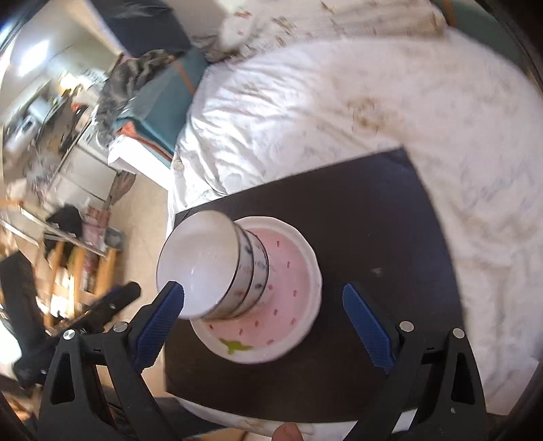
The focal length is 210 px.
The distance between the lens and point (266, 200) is 0.36 m.
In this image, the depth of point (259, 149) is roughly 0.43 m.
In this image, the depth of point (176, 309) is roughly 0.10 m.
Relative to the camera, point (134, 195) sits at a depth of 1.71 m.
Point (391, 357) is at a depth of 0.06 m.
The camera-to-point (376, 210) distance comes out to 0.27 m.
